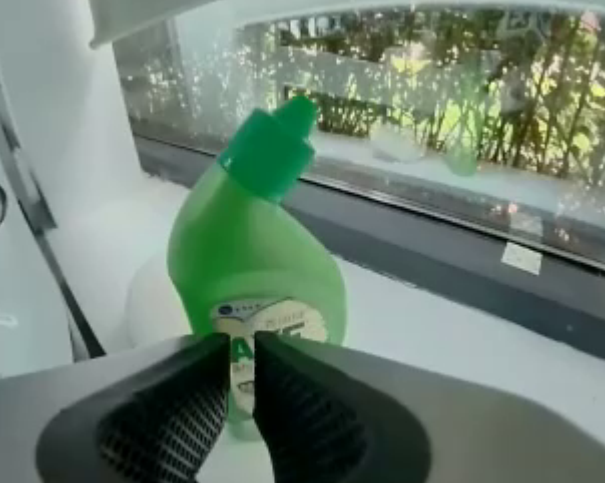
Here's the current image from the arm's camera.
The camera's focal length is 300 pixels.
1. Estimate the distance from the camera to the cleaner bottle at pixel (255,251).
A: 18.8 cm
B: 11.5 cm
B
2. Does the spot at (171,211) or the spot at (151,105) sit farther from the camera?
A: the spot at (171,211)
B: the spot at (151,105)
B
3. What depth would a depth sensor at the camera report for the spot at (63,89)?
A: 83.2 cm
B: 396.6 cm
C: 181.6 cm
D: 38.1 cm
D
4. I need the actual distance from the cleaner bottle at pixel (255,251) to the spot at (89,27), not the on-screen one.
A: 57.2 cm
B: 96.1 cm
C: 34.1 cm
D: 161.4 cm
A
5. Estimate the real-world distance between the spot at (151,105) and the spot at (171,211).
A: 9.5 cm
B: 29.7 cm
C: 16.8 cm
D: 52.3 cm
D
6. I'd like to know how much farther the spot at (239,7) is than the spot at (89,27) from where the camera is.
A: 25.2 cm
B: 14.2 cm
B
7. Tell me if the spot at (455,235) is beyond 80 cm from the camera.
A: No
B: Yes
A
